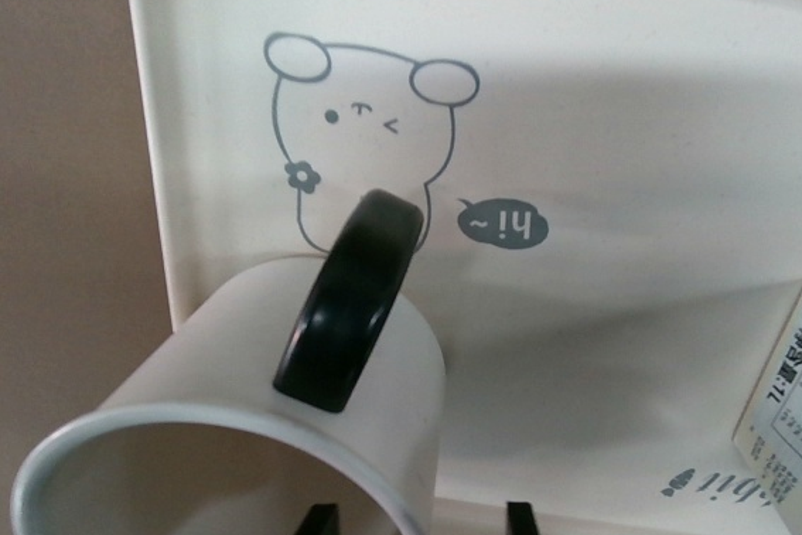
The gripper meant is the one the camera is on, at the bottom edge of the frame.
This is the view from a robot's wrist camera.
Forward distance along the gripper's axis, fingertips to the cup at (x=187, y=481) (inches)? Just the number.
0.3
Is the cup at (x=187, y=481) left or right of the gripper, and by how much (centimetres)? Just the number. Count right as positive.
-7.5
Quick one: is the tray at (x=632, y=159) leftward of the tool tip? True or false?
False
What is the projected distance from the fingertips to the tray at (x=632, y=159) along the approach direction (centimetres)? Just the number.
0.6
